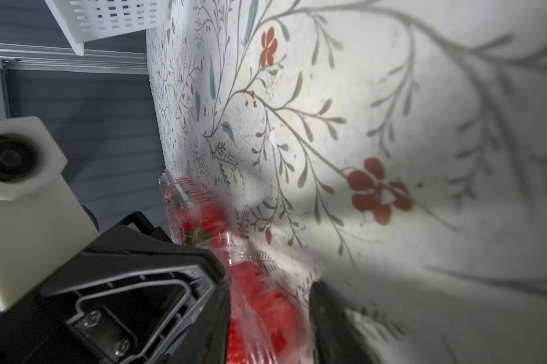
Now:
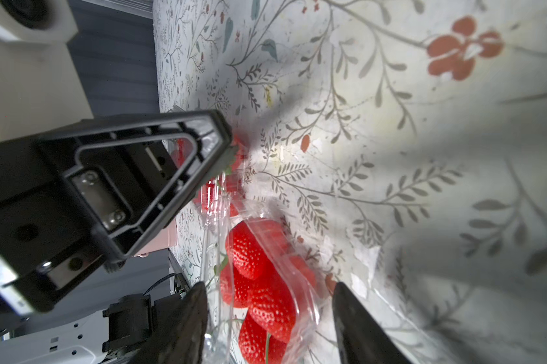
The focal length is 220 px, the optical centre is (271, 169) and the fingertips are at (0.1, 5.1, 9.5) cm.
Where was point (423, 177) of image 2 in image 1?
[369, 318]
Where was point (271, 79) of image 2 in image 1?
[234, 161]
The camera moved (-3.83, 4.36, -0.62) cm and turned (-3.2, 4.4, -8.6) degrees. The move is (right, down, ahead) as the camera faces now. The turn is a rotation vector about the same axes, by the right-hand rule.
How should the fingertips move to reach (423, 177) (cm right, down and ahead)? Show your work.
In image 1: (369, 318)
Lens distortion: small
With the camera's turn undone = (369, 318) rotated by (3.2, -4.4, 8.6) degrees = (326, 308)
Disparity in y = 308 - 177 = 131 px
Pixels from centre = 308 - 169 = 139 px
Depth = (focal length * move down - pixels from centre * move ahead) / disparity = (220 * 4.36 - 139 * (-0.62)) / 131 = (959.2 - (-86.18)) / 131 = 1045.38 / 131 = 8.0 cm
Right of the camera = (x - centre x) * depth / focal length = (423 - 271) * 8.0 / 220 = 5.5 cm
Down from the camera = (y - centre y) * depth / focal length = (177 - 169) * 8.0 / 220 = 0.3 cm
From the fingertips = (right, down, depth) - fingertips = (5.5, 0.3, 8.0) - (0.1, 5.1, 9.5) = (5.4, -4.8, -1.5) cm
Between the fingers? no
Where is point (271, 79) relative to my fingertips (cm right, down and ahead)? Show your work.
In image 1: (234, 161)
Lens distortion: small, but non-square pixels can throw off triangulation
Estimated depth: about 16.5 cm
Right of the camera: about 0.0 cm
Down from the camera: about -6.3 cm
From the fingertips = (right, down, depth) - fingertips = (0.0, -6.3, 16.5) - (0.1, 5.1, 9.5) = (-0.1, -11.4, 7.0) cm
Between the fingers? no
